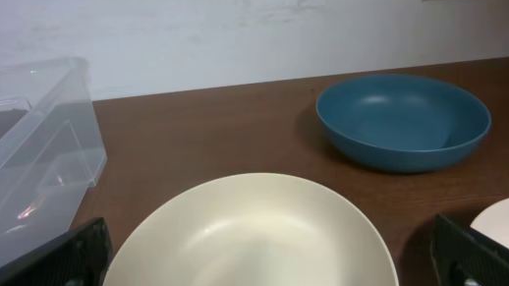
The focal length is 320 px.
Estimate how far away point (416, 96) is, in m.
0.47
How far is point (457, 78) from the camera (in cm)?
57.2
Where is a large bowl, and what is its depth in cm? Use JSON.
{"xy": [258, 235], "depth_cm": 29.6}
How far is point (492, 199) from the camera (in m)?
0.32
